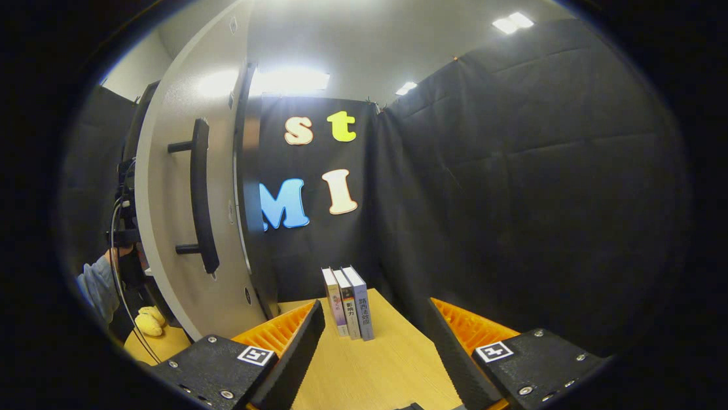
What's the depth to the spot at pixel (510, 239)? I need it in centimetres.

About 51.8 cm from the camera.

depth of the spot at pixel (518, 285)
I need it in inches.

It's 18.6 in away.

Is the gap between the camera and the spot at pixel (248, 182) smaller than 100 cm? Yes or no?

Yes

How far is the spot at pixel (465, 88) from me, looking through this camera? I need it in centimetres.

Roughly 63.7 cm.

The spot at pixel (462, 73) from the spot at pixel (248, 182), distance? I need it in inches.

Estimated: 35.8 in.

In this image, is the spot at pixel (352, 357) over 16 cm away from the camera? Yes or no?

Yes

